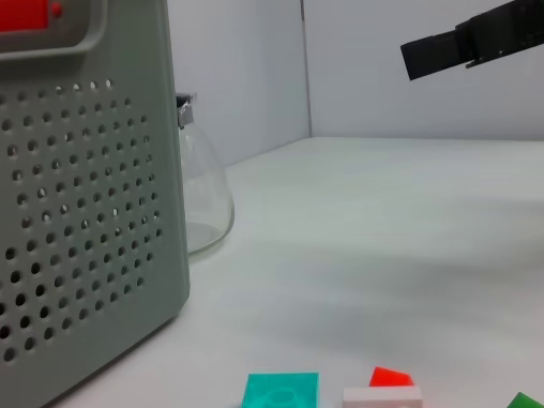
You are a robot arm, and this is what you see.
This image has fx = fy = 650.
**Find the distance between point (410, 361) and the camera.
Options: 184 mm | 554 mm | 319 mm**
319 mm

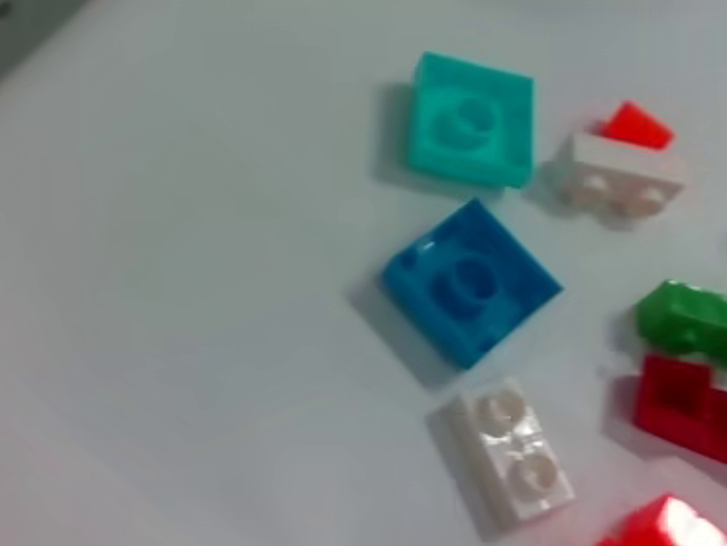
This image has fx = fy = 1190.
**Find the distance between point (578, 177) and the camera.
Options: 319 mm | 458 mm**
319 mm

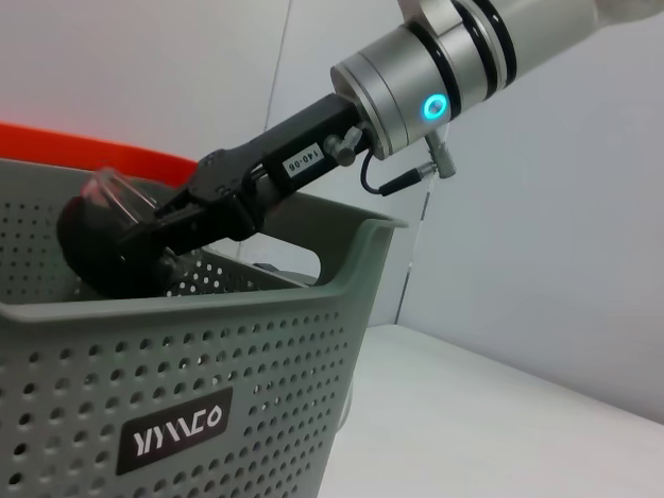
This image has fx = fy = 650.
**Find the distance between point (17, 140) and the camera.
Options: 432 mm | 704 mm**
432 mm

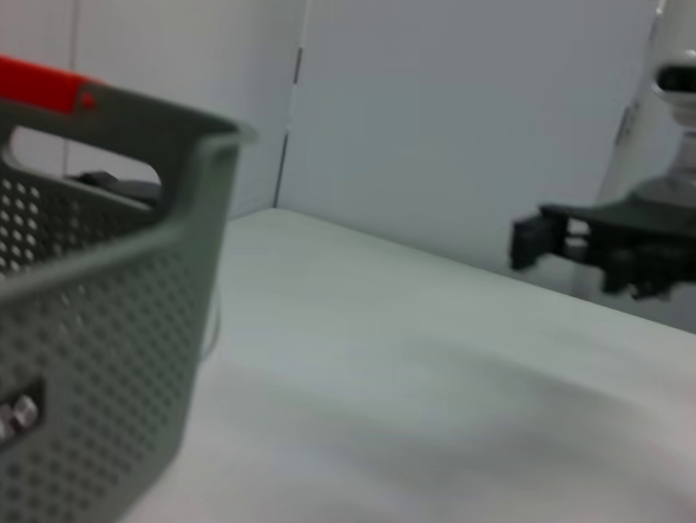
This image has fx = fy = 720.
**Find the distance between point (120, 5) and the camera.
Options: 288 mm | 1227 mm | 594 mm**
594 mm

